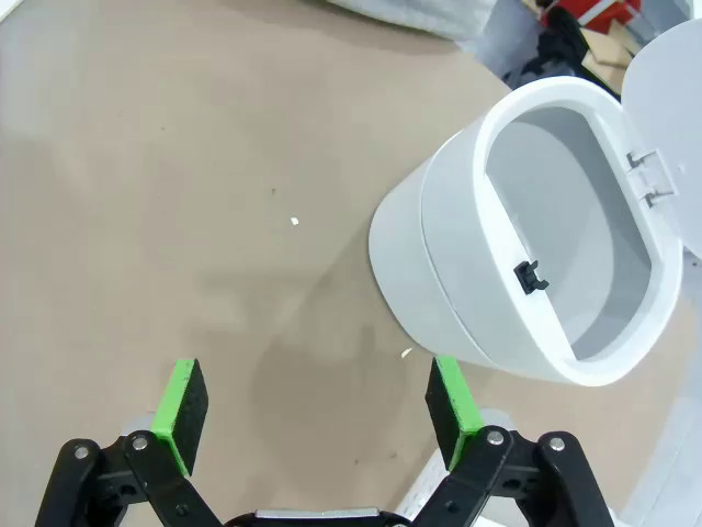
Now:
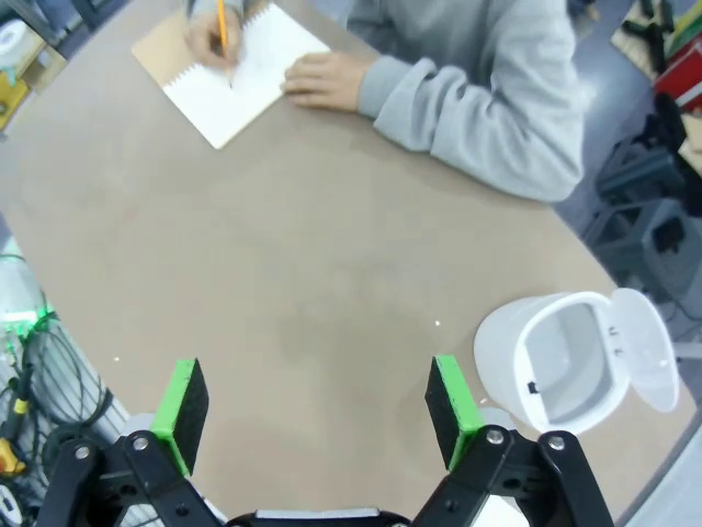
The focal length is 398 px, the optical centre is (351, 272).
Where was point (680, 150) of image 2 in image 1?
[583, 63]
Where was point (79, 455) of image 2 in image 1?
on the gripper
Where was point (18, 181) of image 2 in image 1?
out of view
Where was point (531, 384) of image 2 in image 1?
[525, 269]
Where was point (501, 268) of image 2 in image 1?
[396, 119]
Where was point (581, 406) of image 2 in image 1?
[602, 321]
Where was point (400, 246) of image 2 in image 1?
[215, 99]
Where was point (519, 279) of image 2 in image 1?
[429, 135]
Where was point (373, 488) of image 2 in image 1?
out of view
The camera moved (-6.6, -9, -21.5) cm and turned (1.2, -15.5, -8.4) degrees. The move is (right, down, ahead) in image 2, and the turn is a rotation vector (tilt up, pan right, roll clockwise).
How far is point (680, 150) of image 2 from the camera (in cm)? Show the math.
Match in image 1: (583, 63)
Lens distortion: too large to triangulate
Depth by eye ≈ 92.2 cm
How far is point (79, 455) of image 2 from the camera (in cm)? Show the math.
Match in image 1: it moves with the camera, so can't triangulate
Depth by eye ≈ 8.1 cm
